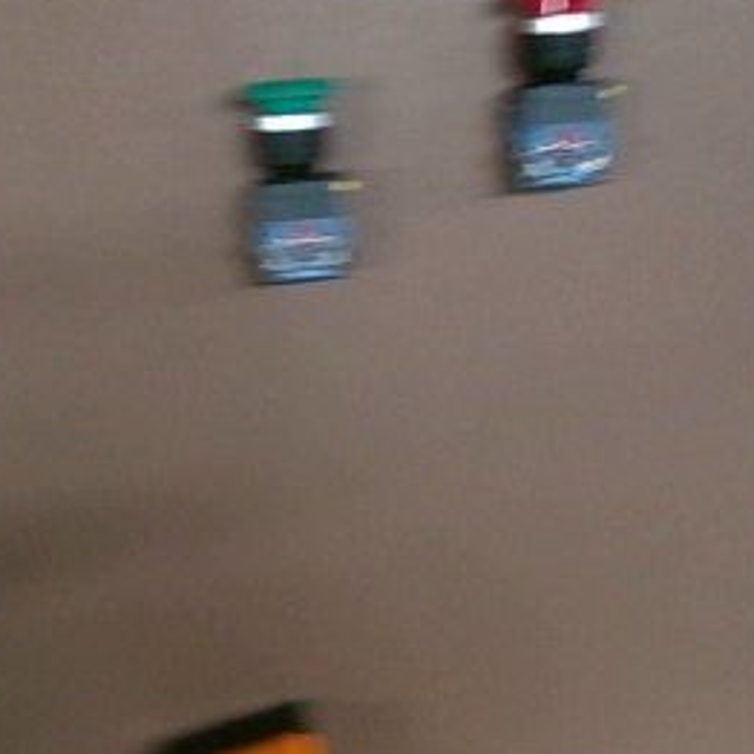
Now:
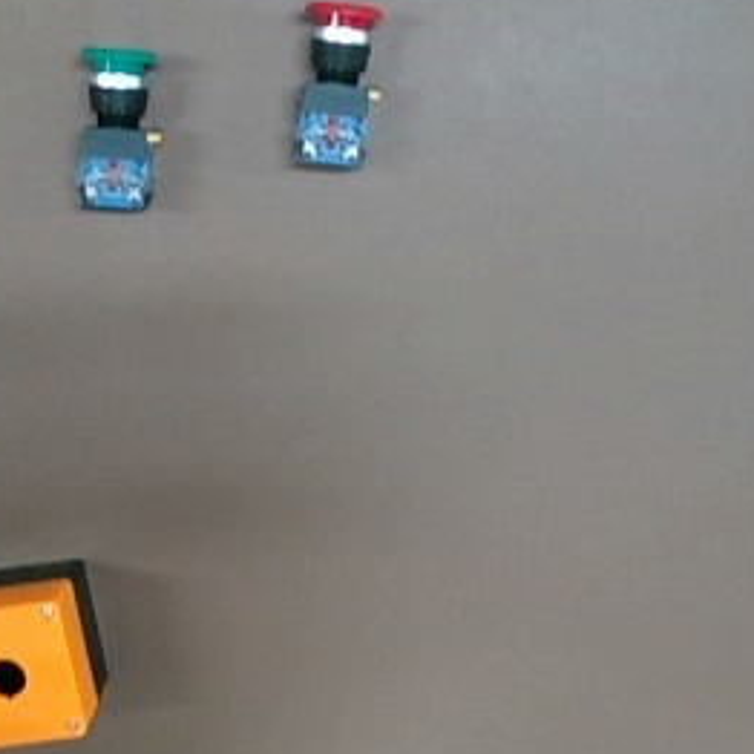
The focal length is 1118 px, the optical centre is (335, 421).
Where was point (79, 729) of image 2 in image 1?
out of view
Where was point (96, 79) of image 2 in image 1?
[260, 123]
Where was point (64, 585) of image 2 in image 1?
[299, 746]
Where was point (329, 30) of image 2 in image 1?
[542, 19]
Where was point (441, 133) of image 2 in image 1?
[684, 125]
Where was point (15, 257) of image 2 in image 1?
[178, 354]
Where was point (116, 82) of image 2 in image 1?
[286, 123]
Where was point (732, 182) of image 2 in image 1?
out of view
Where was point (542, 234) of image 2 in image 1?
out of view
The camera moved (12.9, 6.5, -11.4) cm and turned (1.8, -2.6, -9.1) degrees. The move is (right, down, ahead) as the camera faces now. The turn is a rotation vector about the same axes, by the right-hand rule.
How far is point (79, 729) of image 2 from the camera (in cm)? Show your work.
In image 1: out of view, so can't triangulate
Depth ≈ 58.7 cm
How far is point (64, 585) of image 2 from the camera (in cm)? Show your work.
In image 1: (299, 746)
Lens distortion: small
Without the rotation = (299, 746) rotated by (-1.8, 2.6, 9.1) degrees = (295, 778)
Shift in x = 295 − 64 = 231 px
Pixels from centre = 295 − 335 = -40 px
Depth = (focal length × move right − pixels from centre × move ahead) ÷ shift = (1118 × 12.9 − (-40) × (-11.4)) ÷ 231 = (14422.2 − 456) ÷ 231 = 13966.2 ÷ 231 = 60.5 cm
